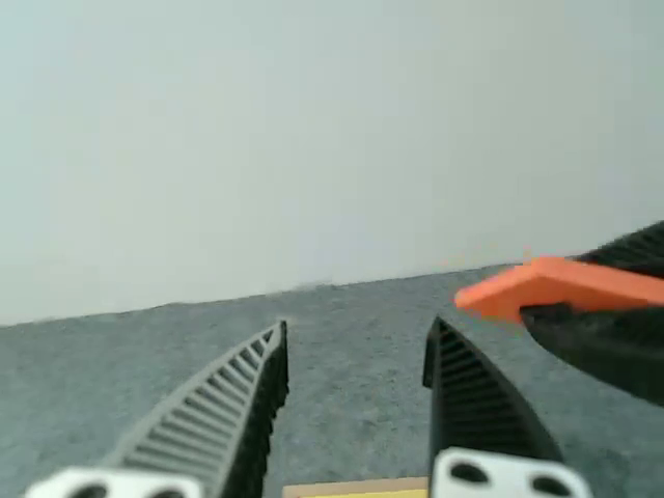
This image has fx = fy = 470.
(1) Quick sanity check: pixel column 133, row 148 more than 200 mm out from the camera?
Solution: Yes.
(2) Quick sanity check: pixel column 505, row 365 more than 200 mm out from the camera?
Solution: Yes.
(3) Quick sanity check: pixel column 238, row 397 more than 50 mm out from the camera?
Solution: Yes.
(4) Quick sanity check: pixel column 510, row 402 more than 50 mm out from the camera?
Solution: Yes.
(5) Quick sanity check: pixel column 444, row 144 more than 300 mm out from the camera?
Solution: Yes.
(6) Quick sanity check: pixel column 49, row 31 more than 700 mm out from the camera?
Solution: No.
